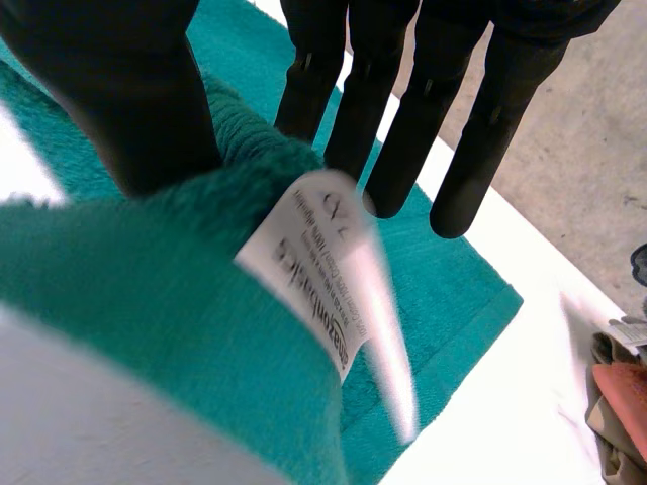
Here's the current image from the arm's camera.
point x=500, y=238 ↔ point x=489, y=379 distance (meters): 0.24
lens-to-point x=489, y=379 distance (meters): 0.22
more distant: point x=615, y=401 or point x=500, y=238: point x=500, y=238
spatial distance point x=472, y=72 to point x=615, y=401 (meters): 0.47
